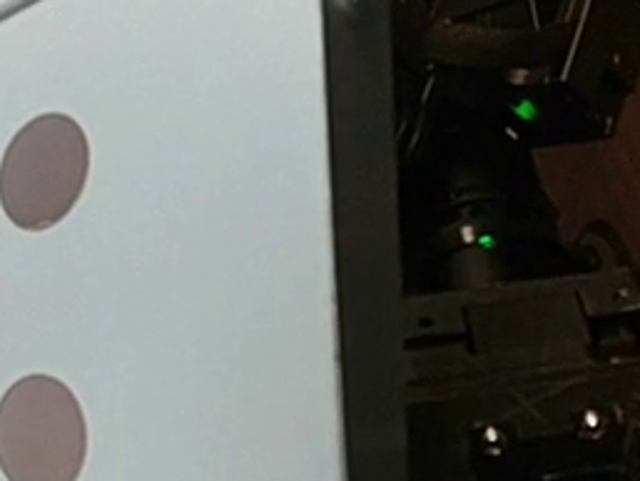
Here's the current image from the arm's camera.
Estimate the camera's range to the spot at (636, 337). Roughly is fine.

About 0.18 metres.

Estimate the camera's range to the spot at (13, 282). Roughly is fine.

About 0.12 metres.

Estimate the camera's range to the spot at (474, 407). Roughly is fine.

About 0.17 metres.

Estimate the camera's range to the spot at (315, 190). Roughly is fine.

About 0.10 metres.

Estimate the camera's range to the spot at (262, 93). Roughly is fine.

About 0.11 metres.

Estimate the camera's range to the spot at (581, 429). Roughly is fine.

About 0.16 metres.

